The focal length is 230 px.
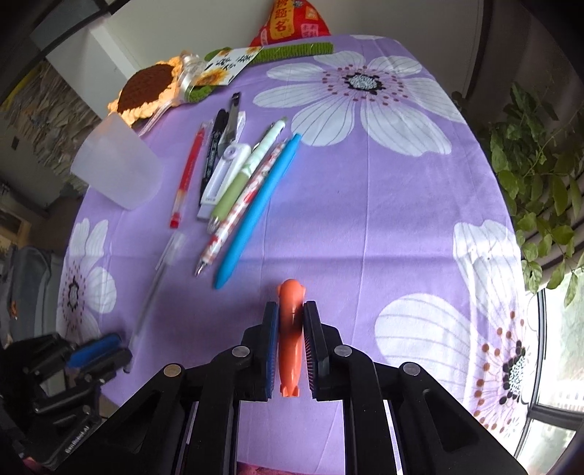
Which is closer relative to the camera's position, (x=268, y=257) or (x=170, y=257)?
(x=268, y=257)

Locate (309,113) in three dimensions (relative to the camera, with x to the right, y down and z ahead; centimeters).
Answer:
(2.0, -14.0, 20.0)

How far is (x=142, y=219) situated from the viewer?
20.3cm

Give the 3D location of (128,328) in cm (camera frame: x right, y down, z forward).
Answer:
(-15.5, 7.5, 16.5)

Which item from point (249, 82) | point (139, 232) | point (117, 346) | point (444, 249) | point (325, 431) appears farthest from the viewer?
point (249, 82)

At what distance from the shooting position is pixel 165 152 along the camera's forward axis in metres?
0.237

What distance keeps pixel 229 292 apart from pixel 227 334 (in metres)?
0.030

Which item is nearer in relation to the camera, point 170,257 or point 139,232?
point 170,257

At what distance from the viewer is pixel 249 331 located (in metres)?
0.096

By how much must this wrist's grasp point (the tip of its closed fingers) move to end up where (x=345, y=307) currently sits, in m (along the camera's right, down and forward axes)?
(0.033, -0.001, 0.004)

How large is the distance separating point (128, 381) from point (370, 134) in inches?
12.86

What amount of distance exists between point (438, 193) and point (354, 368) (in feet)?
0.478

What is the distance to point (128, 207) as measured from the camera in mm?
210

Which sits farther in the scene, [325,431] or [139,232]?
[139,232]

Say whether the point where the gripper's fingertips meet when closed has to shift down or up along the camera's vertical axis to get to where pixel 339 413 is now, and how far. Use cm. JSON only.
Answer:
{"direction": "down", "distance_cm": 6.6}

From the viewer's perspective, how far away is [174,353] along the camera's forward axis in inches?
5.84

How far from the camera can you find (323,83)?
0.217 meters

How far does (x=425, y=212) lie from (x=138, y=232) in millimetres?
264

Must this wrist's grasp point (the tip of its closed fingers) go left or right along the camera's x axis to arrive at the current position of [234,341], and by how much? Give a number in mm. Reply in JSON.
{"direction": "left", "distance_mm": 39}

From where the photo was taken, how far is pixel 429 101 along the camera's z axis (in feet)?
0.580

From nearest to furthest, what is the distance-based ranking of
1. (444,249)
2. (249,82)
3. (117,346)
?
(444,249) → (117,346) → (249,82)

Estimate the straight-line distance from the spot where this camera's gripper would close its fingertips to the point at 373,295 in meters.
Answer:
0.052

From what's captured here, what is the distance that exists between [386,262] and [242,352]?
104 millimetres

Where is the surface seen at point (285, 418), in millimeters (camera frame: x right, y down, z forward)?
(-3, 110, 117)

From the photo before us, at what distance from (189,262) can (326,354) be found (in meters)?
0.136

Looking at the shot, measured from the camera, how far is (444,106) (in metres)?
0.171

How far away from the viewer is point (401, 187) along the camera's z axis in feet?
0.497
